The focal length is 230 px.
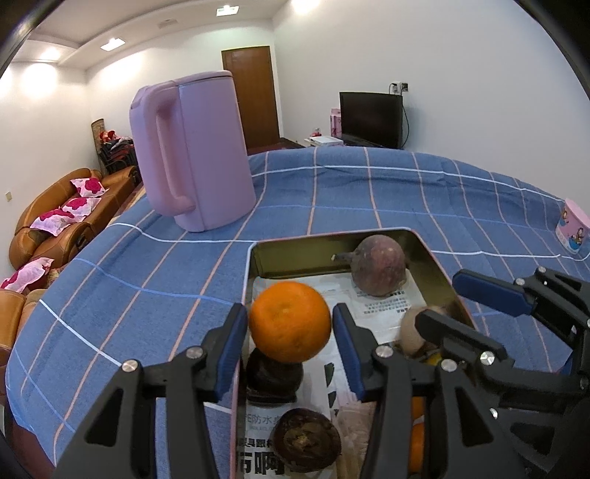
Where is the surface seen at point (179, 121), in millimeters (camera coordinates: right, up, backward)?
(-128, 153, -210)

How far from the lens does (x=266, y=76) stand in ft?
10.60

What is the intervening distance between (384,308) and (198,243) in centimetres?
23.4

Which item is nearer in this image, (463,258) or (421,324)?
(421,324)

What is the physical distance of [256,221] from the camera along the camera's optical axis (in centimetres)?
30.6

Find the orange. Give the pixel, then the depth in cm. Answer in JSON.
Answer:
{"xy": [290, 324], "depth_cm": 9.8}

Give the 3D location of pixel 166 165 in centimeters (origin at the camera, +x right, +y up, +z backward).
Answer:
(-15.3, 10.9, -23.9)

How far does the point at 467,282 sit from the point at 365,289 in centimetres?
8.6

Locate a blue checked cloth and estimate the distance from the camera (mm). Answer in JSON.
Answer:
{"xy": [332, 206], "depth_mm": 319}

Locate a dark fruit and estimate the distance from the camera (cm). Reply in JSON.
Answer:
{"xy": [275, 372], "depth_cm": 11.6}

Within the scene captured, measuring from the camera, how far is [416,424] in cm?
8.8

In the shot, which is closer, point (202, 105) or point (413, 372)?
point (413, 372)

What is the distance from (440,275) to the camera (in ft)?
0.48

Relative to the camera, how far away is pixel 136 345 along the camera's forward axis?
0.16m

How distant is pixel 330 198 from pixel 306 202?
3.9 cm

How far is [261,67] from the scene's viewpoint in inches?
121.61

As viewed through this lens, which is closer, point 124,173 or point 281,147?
point 124,173

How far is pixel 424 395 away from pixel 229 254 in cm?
23.0

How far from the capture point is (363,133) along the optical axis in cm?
164.6

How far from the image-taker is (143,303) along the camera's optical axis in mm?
198
